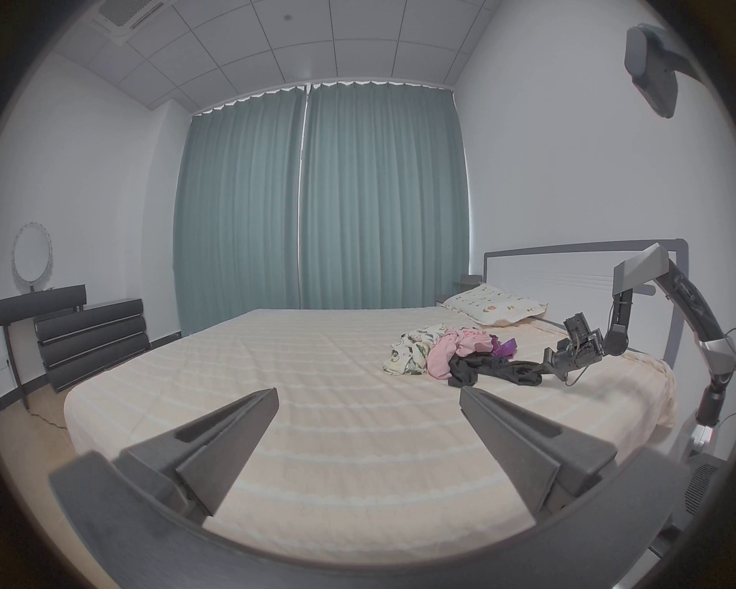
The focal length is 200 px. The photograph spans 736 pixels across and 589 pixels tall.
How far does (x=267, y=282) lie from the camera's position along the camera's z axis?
73.04 inches

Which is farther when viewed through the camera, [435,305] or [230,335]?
[435,305]

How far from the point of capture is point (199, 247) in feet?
5.84

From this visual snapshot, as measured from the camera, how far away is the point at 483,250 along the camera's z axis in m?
1.60

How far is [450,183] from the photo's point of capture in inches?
69.29

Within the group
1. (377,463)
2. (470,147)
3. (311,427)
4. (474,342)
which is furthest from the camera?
(470,147)

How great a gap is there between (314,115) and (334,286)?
1837 millimetres

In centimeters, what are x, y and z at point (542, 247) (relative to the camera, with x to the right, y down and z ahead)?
(104.7, -28.6, 93.0)

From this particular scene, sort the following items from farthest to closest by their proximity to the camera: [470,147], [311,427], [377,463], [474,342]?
[470,147] → [474,342] → [311,427] → [377,463]

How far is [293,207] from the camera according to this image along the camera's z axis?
1.76 metres

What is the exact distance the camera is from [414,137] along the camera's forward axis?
168.1 cm

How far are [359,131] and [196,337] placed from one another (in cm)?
220.2

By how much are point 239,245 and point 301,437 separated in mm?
2045

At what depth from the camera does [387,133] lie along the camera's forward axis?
1.67m

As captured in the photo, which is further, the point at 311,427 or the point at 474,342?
the point at 474,342

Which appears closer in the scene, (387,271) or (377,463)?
(377,463)

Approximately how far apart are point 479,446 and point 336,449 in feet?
0.85

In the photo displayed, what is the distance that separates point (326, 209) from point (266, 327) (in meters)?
1.25

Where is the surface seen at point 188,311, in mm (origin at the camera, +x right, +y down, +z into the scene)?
(-2166, 197, 1896)

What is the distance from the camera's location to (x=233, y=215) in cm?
174.3

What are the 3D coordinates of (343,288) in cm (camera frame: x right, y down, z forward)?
(-22.6, -6.4, 188.2)

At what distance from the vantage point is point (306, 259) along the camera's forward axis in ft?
6.01

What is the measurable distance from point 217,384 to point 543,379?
3.112ft
